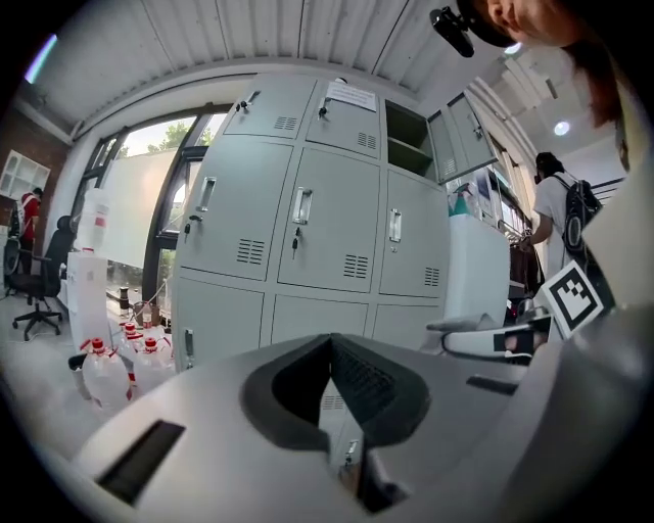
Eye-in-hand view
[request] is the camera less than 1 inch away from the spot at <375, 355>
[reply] No.
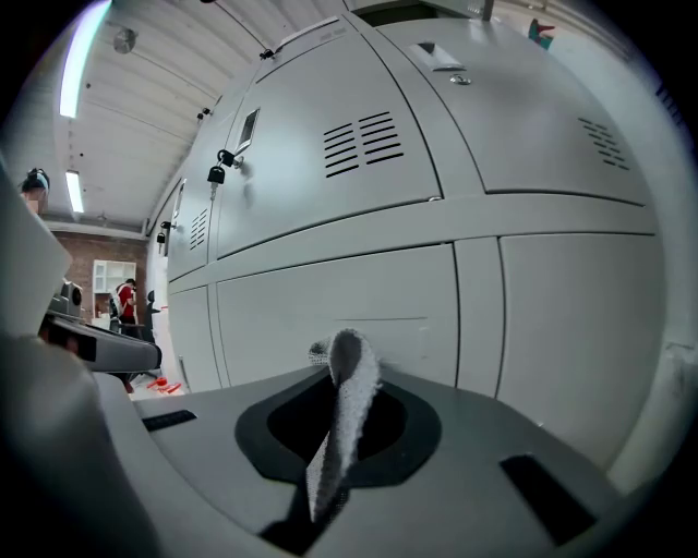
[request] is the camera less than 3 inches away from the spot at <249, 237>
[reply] No.
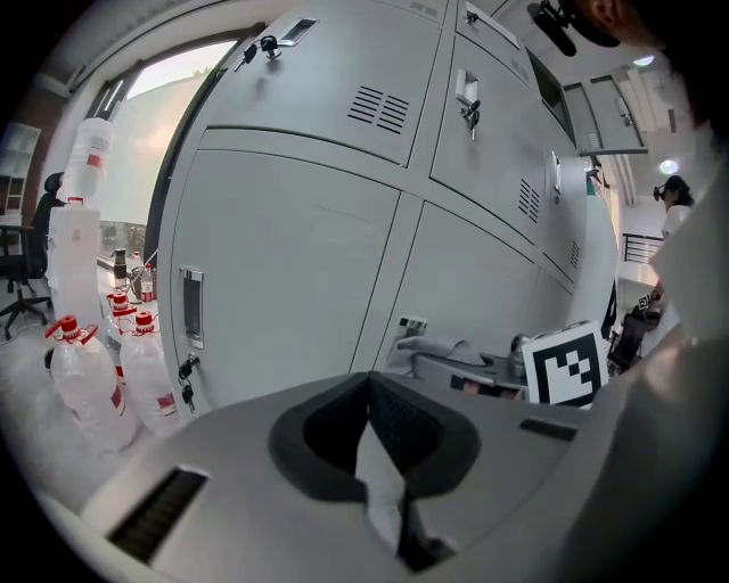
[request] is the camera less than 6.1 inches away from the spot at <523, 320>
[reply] No.
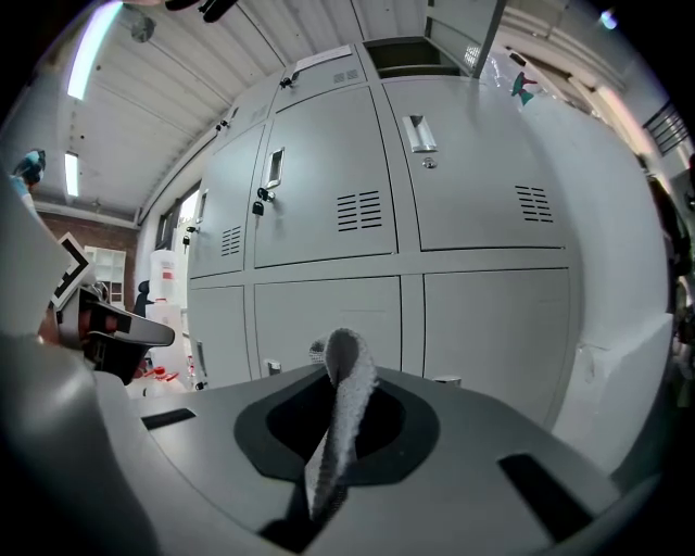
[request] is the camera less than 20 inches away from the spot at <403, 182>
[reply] Yes.
